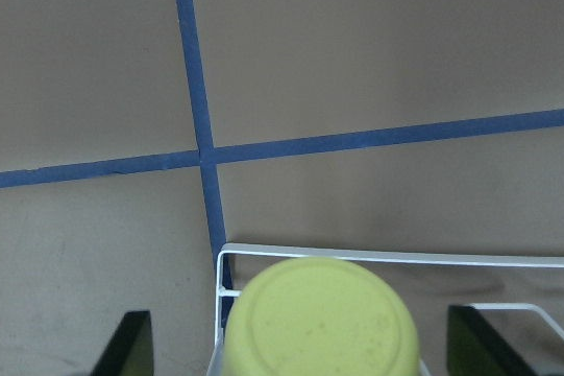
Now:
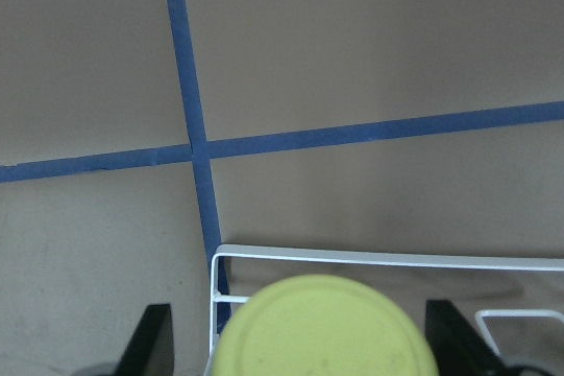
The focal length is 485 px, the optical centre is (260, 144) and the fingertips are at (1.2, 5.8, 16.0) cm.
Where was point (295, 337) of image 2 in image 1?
[297, 304]
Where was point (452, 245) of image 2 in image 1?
[439, 244]
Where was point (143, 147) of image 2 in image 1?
[155, 153]
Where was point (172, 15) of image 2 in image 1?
[182, 24]
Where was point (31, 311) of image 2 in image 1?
[48, 307]
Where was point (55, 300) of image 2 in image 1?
[71, 296]
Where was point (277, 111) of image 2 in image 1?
[279, 119]
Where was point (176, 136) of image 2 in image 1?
[186, 142]
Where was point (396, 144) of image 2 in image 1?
[388, 151]
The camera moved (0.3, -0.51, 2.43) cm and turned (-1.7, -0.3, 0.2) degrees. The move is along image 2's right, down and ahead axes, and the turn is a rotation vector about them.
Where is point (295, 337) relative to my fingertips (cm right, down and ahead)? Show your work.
Same point in image 1: (297, 304)
Lens distortion: small
Without the rotation = (297, 304) rotated by (1.7, 0.3, -0.2) degrees = (300, 288)
Shift in y = 288 − 337 = -49 px
Pixels from centre = 288 − 144 = 144 px
Depth = (focal length × move down − pixels from centre × move ahead) / shift = (485 × (-0.51) − 144 × 2.43) / (-49) = (-247.35 − 349.92) / (-49) = -597.27 / (-49) = 12.2 cm
Right of the camera = (x − centre x) × depth / focal length = (295 − 260) × 12.2 / 485 = 0.9 cm
Down from the camera = (y − centre y) × depth / focal length = (337 − 144) × 12.2 / 485 = 4.9 cm
From the fingertips = (right, down, depth) − fingertips = (0.9, 4.9, 12.2) − (1.2, 5.8, 16.0) = (-0.3, -0.9, -3.8) cm
Would the fingertips close on that exact spot? maybe
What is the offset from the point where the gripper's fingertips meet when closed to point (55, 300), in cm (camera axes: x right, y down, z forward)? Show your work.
Same point in image 1: (71, 296)
Lens distortion: small
Without the rotation = (71, 296) rotated by (1.7, 0.3, -0.2) degrees = (76, 281)
Shift in x = 76 − 55 = 21 px
Pixels from centre = 76 − 260 = -184 px
Depth = (focal length × move right − pixels from centre × move ahead) / shift = (485 × 0.3 − (-184) × 2.43) / 21 = (145.5 − (-447.12)) / 21 = 592.62 / 21 = 28.2 cm
Right of the camera = (x − centre x) × depth / focal length = (55 − 260) × 28.2 / 485 = -11.9 cm
Down from the camera = (y − centre y) × depth / focal length = (300 − 144) × 28.2 / 485 = 9.1 cm
From the fingertips = (right, down, depth) − fingertips = (-11.9, 9.1, 28.2) − (1.2, 5.8, 16.0) = (-13.1, 3.3, 12.2) cm
Would the fingertips close on that exact spot? no
